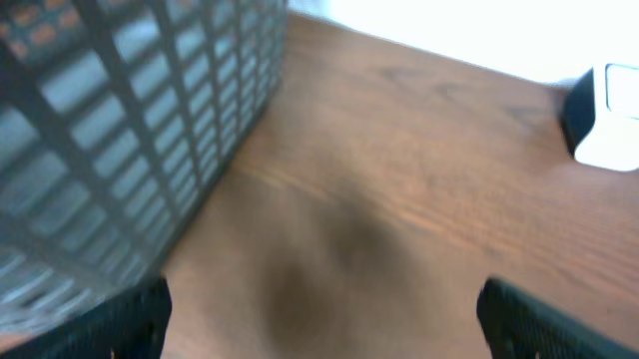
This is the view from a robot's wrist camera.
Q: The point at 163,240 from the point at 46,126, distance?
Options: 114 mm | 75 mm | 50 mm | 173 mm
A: 173 mm
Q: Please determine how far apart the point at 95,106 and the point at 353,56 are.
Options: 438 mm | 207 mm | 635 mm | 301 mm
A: 438 mm
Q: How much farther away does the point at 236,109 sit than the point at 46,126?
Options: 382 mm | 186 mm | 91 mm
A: 186 mm
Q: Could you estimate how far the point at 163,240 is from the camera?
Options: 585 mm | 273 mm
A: 273 mm
